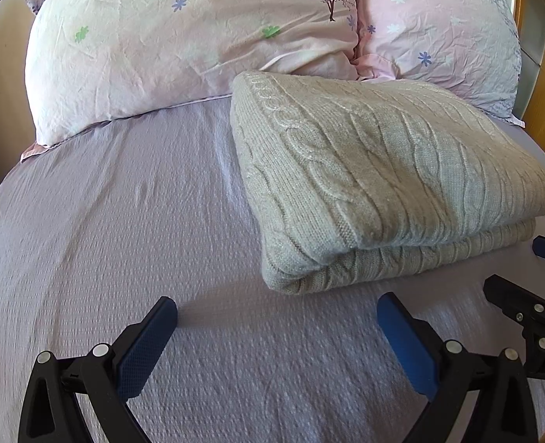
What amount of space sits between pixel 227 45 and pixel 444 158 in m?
0.249

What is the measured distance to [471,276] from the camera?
11.3cm

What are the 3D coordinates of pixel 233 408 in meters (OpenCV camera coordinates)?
(-0.017, 0.081, 0.080)

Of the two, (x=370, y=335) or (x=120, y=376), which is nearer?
(x=120, y=376)

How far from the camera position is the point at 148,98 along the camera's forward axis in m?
0.236

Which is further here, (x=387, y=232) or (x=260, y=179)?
(x=260, y=179)

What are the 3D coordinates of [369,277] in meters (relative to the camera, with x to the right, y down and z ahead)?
(0.046, 0.026, 0.105)

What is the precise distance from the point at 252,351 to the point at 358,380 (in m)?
0.051

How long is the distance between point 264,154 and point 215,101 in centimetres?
20.6

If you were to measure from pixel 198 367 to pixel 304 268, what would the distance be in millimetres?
68

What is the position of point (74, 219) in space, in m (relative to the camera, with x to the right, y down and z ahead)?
(-0.157, -0.003, 0.143)

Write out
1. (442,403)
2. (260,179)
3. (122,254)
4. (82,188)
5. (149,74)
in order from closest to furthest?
1. (442,403)
2. (260,179)
3. (122,254)
4. (82,188)
5. (149,74)

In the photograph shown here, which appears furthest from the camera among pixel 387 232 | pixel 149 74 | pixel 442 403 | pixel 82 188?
pixel 149 74

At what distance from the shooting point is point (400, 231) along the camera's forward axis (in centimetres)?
7.6

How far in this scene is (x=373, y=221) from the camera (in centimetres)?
7.0

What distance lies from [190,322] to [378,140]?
0.118m

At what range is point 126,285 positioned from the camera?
113 mm

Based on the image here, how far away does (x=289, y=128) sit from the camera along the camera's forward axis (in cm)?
9.2

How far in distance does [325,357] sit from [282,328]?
0.080 ft

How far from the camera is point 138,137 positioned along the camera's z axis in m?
0.215

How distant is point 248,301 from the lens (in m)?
0.111

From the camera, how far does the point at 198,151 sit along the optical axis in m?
0.186
